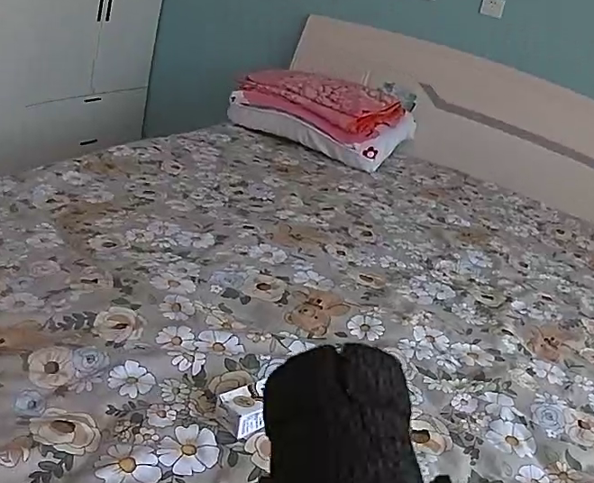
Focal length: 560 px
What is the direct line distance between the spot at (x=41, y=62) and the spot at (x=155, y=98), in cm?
78.6
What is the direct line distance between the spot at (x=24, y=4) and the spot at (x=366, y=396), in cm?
248.9
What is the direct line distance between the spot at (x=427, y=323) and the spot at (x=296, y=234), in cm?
40.8
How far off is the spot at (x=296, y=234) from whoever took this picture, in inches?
50.1
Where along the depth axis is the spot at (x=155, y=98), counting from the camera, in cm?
291.0
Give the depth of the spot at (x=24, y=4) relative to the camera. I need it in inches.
78.9
